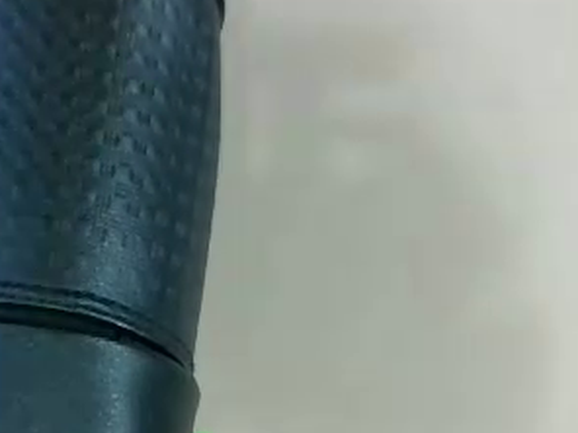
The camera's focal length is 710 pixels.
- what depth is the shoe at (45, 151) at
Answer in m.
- Around 0.110 meters
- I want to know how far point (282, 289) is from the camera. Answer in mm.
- Around 307 millimeters
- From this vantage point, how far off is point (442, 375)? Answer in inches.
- Around 12.8 inches
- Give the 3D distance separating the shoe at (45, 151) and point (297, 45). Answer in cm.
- Around 19.5 centimeters
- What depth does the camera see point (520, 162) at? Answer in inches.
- Around 12.3 inches
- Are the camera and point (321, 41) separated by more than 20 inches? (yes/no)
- No
